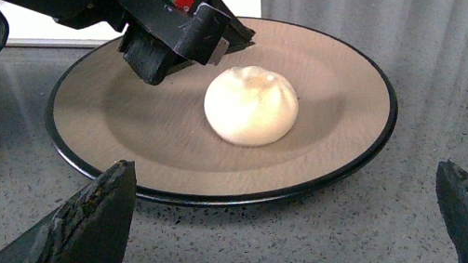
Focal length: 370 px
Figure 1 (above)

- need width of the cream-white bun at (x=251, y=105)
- approx. 58 mm
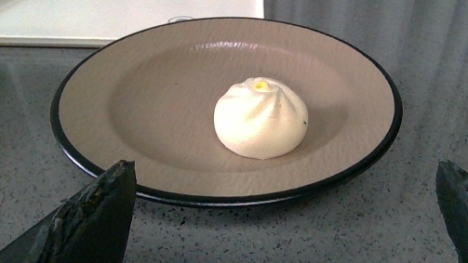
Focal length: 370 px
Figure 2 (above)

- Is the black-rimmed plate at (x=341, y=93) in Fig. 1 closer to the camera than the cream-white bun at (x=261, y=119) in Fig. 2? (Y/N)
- N
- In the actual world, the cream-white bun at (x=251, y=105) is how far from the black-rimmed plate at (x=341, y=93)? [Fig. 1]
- approx. 82 mm
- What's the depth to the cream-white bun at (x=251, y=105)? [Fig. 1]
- approx. 210 mm
